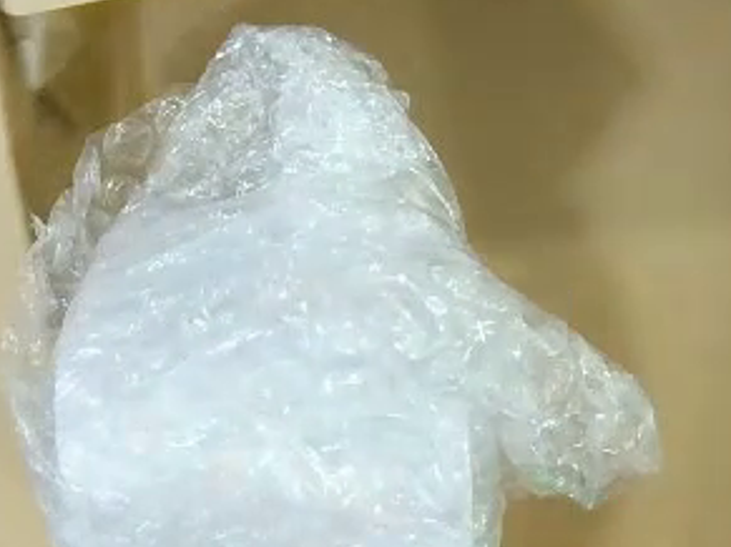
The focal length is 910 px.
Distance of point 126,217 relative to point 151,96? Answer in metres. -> 0.138
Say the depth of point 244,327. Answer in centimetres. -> 9.7
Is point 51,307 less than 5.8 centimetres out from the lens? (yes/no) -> No.
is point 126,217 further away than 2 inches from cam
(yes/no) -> Yes.
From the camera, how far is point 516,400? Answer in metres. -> 0.106
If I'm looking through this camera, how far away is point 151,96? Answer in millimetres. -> 244
